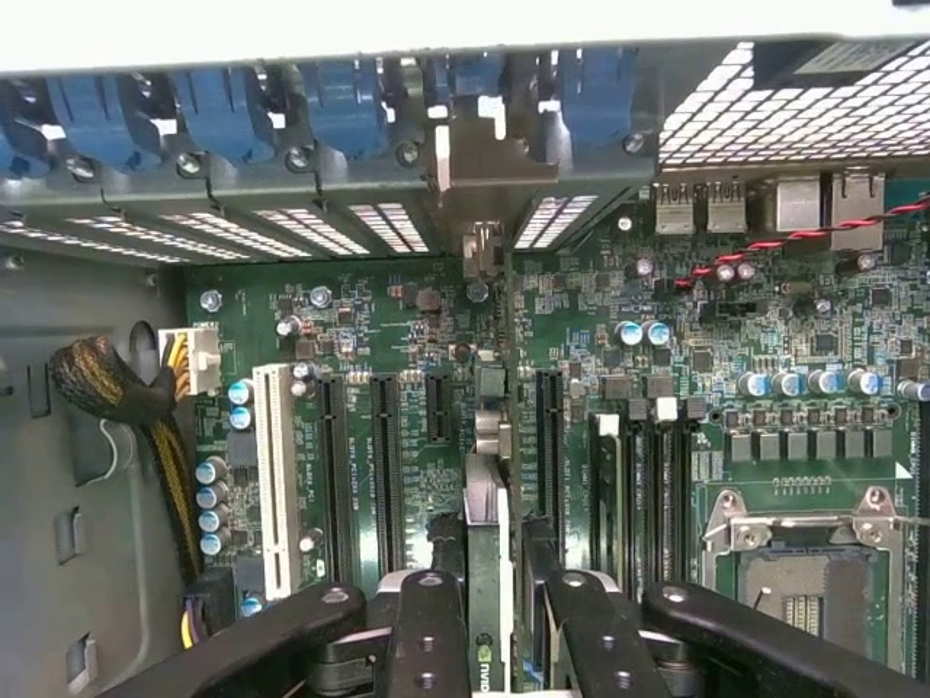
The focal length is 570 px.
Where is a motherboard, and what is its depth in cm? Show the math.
Location: (715, 429)
Endpoints: (225, 386), (918, 446)
Size in pixels = sqrt((918 - 225)**2 + (446 - 386)**2) = 696 px
Real size ~ 26.0 cm
Depth = focal length * real size / size in pixels = 570 * 26.0 / 696 = 21.3 cm
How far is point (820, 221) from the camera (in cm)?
18.6
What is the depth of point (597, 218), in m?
0.149
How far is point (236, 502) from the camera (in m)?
0.217
